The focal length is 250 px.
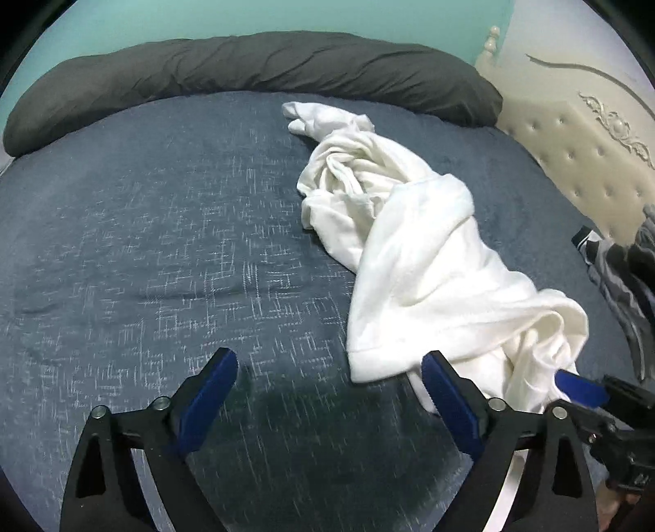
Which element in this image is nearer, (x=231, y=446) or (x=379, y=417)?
(x=231, y=446)

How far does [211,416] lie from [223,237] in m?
0.163

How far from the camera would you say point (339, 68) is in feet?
1.672

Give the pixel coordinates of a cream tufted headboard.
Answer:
[573,155]

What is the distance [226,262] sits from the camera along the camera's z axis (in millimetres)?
193

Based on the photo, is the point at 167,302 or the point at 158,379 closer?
the point at 158,379

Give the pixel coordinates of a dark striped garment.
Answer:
(622,269)

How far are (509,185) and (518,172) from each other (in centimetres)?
19.4

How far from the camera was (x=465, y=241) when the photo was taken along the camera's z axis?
0.167m

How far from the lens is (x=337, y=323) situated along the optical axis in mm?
183

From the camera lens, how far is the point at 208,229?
20.9 cm

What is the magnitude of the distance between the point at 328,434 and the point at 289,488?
0.135ft

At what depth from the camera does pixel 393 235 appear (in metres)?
0.158

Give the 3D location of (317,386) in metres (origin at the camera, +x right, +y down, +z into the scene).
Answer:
(-0.008, 0.067, 0.149)

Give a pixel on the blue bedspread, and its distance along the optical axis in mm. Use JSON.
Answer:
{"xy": [143, 228], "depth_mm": 193}

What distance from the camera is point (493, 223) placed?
0.323 meters

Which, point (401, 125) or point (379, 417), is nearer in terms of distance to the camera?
point (379, 417)

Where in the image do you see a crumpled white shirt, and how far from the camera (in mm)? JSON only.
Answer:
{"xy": [414, 245], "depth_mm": 155}

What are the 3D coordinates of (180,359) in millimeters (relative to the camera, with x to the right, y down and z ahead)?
(-98, 52, 140)

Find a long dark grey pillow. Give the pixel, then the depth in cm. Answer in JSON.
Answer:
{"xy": [254, 69], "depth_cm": 45.7}

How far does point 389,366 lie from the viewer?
0.143 m

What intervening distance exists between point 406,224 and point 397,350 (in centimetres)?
8.2
